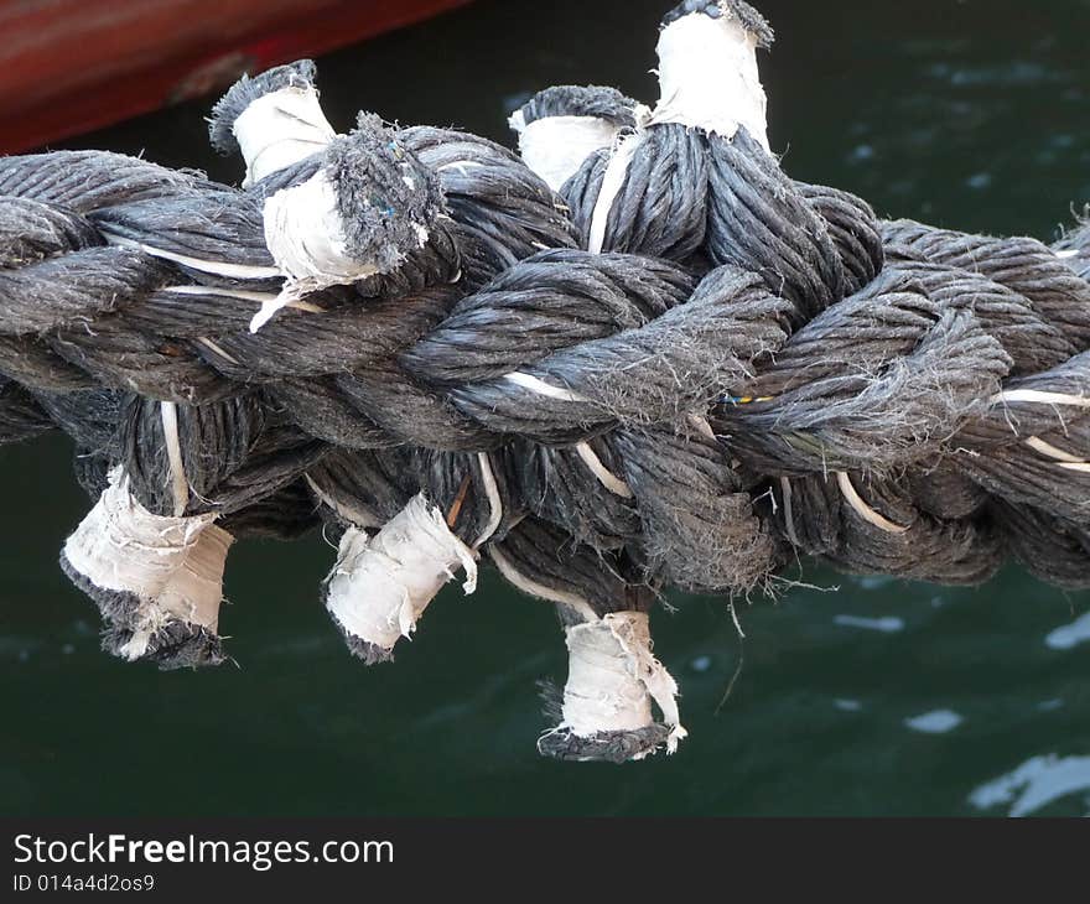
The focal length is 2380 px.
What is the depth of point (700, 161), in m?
0.713
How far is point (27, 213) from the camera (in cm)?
64.7
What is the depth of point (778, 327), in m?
0.688
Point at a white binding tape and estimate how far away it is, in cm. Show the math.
Pixel: (151, 560)
Endpoints: (87, 515), (218, 609)
Span in pixels = √((218 - 87)² + (609 - 515)²) = 161 px
Real span ≈ 5.0 cm
Depth = focal length · real span / span in pixels = 2380 · 5.0 / 161 = 73.9 cm
